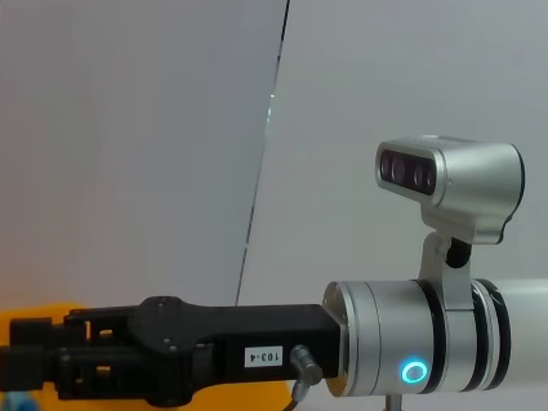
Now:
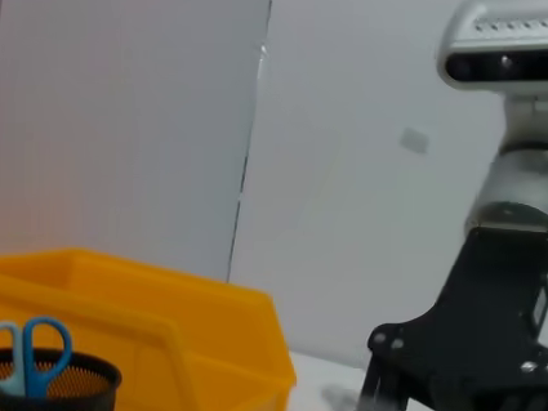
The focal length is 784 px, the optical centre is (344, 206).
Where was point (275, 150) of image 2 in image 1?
[283, 195]
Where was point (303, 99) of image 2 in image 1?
[314, 143]
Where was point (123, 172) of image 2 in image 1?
[122, 219]
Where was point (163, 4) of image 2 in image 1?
[168, 43]
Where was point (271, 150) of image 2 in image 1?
[279, 195]
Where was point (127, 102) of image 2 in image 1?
[127, 145]
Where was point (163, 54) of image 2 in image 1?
[167, 95]
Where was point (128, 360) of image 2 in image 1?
out of view
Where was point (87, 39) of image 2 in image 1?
[85, 78]
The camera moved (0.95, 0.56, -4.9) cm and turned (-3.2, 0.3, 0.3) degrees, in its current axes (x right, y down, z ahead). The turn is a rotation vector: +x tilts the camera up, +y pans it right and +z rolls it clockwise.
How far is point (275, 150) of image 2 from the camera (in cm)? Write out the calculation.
In image 1: (283, 195)
Lens distortion: small
Corrected for the turn = (283, 195) rotated by (3.2, -0.3, -0.3) degrees = (279, 151)
Parallax in x = 279 − 275 = 4 px, too small to triangulate
Estimated depth ≈ 92.0 cm
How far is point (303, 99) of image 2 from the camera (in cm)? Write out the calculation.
In image 1: (314, 143)
Lens distortion: small
Corrected for the turn = (314, 143) rotated by (3.2, -0.3, -0.3) degrees = (309, 99)
Parallax in x = 309 − 303 = 6 px, too small to triangulate
Estimated depth ≈ 90.9 cm
